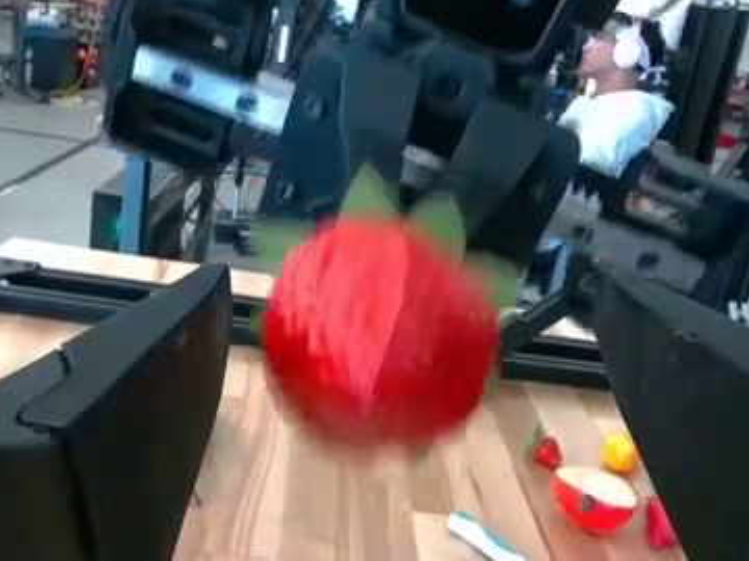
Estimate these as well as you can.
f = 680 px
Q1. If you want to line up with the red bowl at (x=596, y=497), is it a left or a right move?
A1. Should be right.

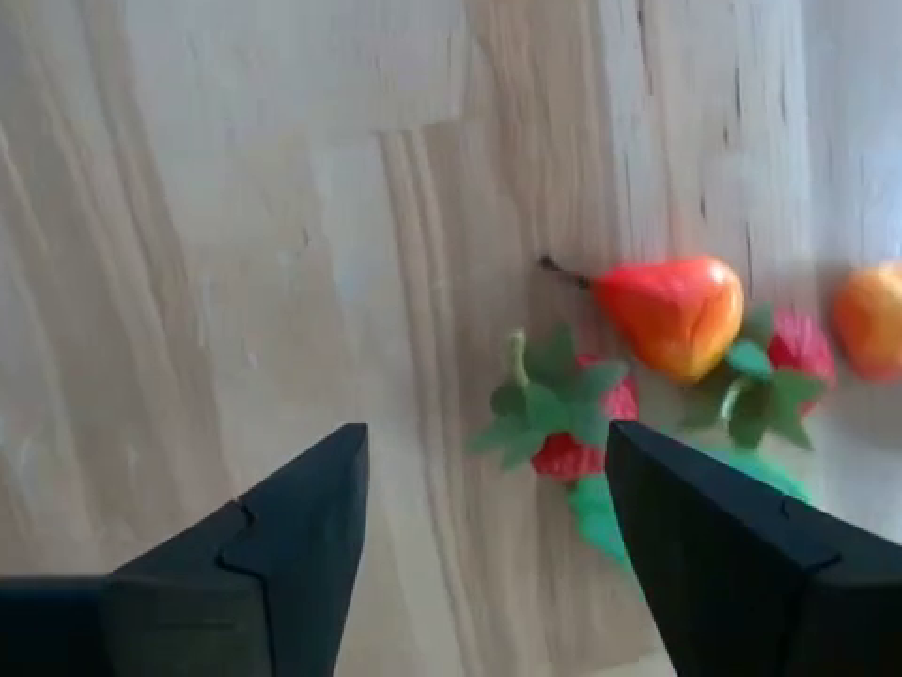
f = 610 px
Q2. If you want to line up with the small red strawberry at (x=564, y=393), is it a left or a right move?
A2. Should be right.

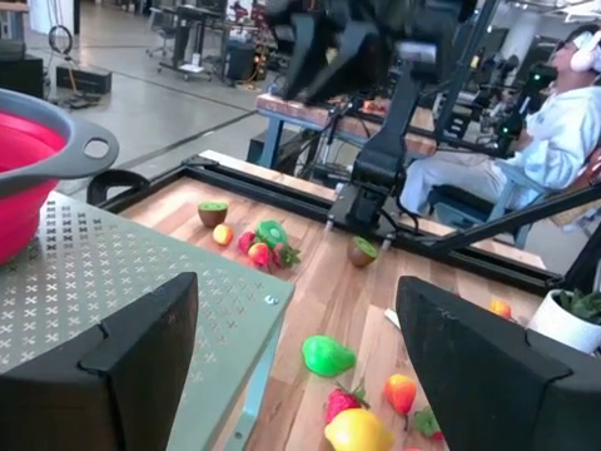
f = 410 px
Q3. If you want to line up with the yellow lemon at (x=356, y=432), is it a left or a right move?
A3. Should be right.

